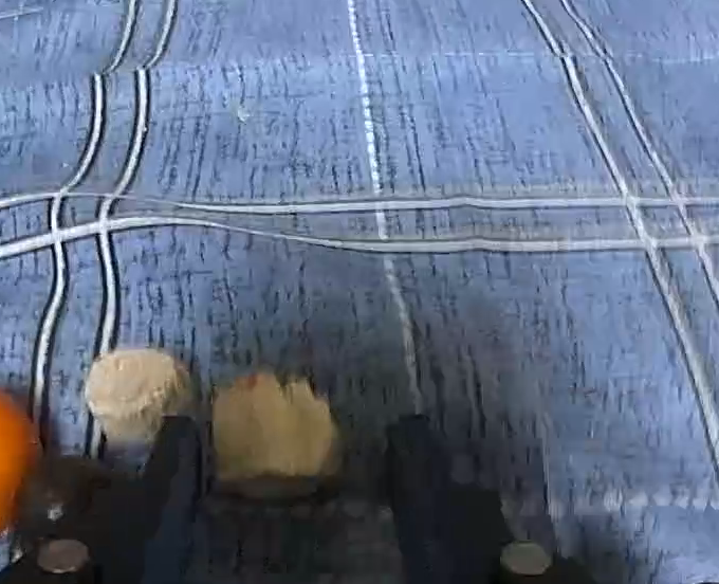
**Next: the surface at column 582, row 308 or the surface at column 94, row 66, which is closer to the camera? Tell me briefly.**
Looks like the surface at column 582, row 308.

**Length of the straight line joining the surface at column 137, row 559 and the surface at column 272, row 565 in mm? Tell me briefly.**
I get 45 mm.

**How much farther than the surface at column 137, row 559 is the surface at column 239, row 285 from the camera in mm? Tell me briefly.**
About 77 mm further away.

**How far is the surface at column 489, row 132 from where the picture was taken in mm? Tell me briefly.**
The camera is 185 mm from the surface at column 489, row 132.

